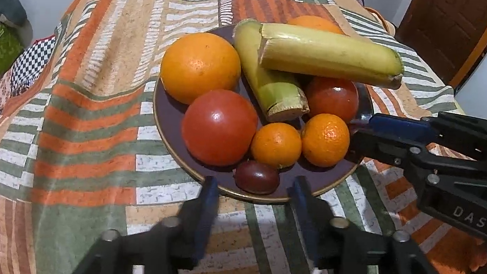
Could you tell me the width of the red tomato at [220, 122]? 4.3 cm
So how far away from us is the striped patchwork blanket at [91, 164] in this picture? 13.4 cm
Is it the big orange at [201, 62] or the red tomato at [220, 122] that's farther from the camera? the big orange
